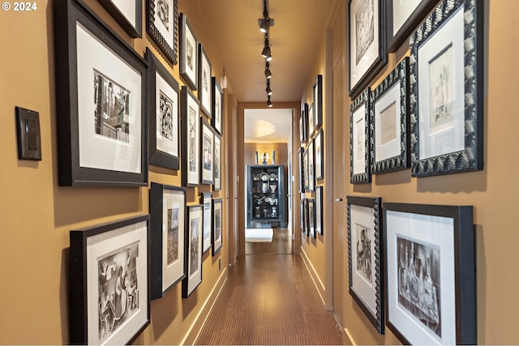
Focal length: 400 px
### Can you estimate how far the framed black and white photograph at (366,258) is from the surface at (16,237) in centimeters? Round it.
131 cm

### At what distance from the camera does the framed black and white photograph at (366,258) appear in centimeters? Round it.
170 cm

### What distance is the surface at (9,292) from the camera at in centimeters? Round it.
87 cm

### Determine the distance from the surface at (9,292) to the surface at (30,162). Measure in centimeters. Round it.
29 cm

